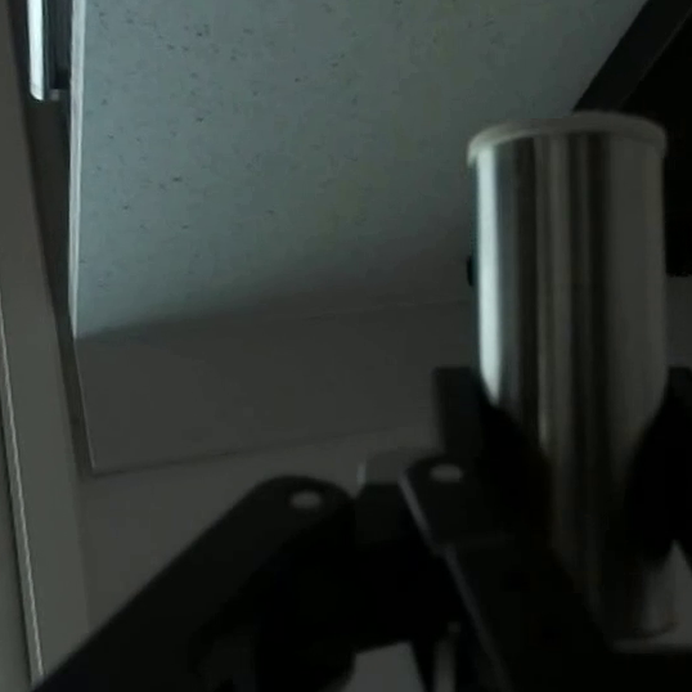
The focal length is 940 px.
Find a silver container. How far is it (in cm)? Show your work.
Position in the image: (569, 264)
Endpoints: (479, 376), (668, 374)
Apparent size = sqrt((668 - 479)^2 + (376 - 374)^2) = 189 px
True size ≈ 2.9 cm
Distance = focal length * true size / apparent size = 940 * 2.9 / 189 = 14.4 cm
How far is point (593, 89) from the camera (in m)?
0.592
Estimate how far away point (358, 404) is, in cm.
75.4
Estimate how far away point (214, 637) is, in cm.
9.4
